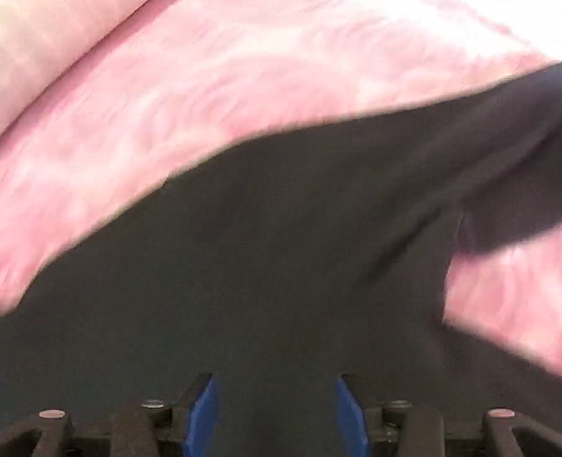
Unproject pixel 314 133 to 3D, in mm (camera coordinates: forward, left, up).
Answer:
(259, -19, 54)

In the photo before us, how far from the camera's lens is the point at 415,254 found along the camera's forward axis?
0.699 ft

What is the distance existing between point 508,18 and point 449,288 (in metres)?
0.262

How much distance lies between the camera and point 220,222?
23.6 cm

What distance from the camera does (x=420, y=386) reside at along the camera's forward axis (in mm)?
180

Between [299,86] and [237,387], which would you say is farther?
[299,86]

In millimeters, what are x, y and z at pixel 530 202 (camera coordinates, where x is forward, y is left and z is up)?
(233, -139, 18)

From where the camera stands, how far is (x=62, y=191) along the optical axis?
271mm

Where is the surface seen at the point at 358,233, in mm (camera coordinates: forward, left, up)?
(224, -38, -2)

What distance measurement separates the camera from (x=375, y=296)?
0.670 ft

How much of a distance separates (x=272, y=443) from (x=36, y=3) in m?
0.320

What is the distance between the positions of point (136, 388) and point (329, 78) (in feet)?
0.740

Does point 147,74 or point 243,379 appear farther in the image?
point 147,74

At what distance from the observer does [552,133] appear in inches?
9.74

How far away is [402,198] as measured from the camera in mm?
231

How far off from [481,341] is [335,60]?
212 millimetres

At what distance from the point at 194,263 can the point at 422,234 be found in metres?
0.113

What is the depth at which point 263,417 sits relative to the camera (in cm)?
18.6

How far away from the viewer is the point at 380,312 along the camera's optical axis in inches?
7.86

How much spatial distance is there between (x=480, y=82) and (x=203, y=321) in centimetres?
24.4
